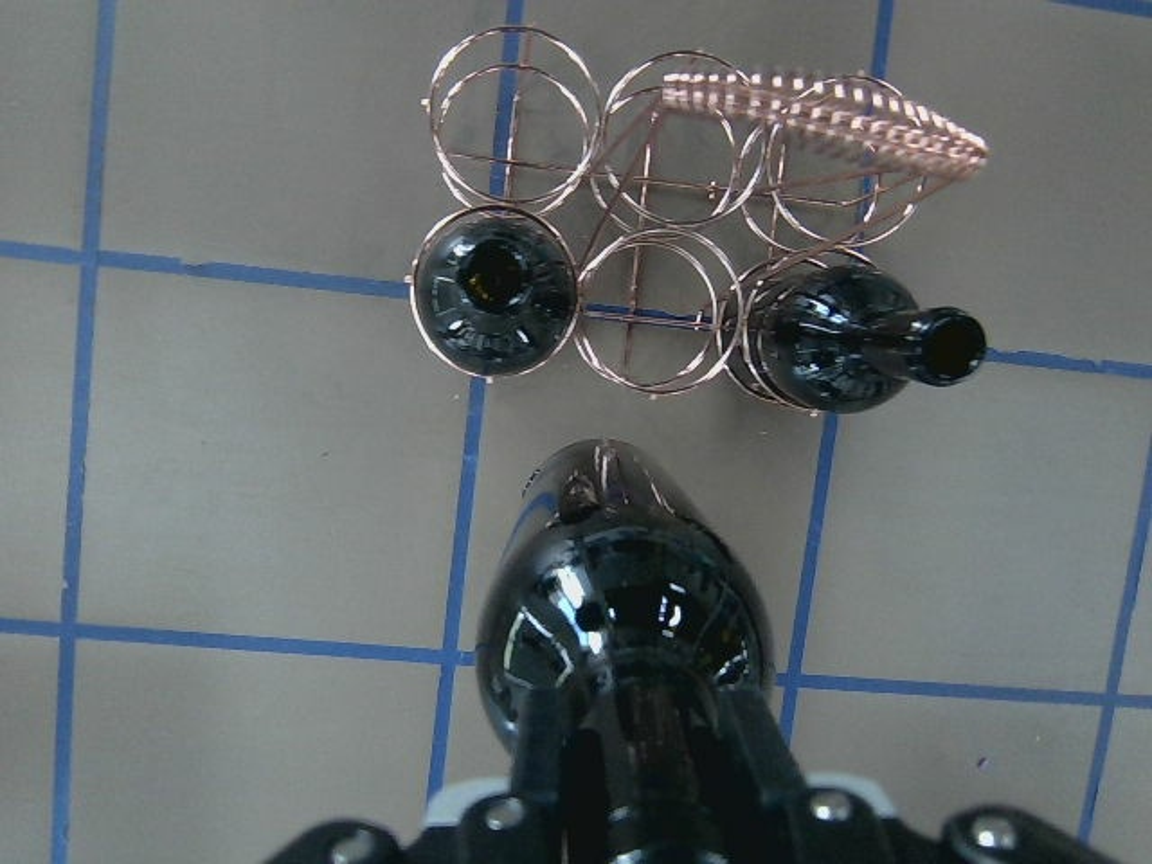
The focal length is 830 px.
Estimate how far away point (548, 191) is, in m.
0.529
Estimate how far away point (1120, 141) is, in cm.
55.9
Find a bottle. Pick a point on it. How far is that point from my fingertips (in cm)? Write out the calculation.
Where the fingertips would meet: at (643, 739), depth ≈ 16.0 cm
Bottle: at (837, 337), depth ≈ 37.4 cm
Forward = object depth − fingertip depth = 37.4 − 16.0 = 21.4 cm
Right of the fingertips ≈ 10.2 cm
Down from the fingertips ≈ -10.0 cm
Total distance = √(forward² + right² + down²) = √(21.4² + 10.2² + (-10.0)²) = 25.7 cm
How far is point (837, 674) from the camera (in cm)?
58.2
